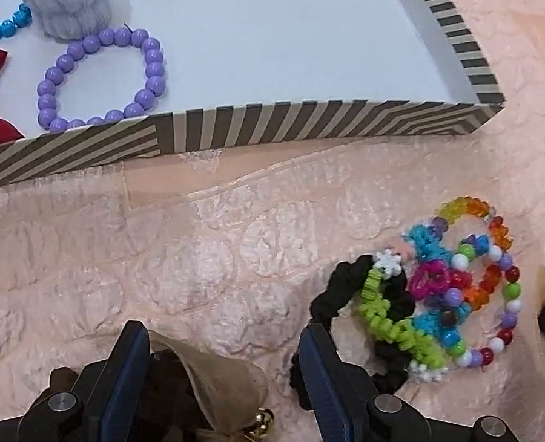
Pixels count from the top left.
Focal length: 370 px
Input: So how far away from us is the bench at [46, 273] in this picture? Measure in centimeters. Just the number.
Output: 13.4
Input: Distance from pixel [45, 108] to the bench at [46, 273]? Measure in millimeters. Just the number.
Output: 78
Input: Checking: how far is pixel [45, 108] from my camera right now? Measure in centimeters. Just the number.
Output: 14.6
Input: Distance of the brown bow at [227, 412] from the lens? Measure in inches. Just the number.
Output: 4.2
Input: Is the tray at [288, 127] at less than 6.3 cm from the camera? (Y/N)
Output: N
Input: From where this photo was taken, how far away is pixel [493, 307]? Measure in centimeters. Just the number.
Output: 17.7
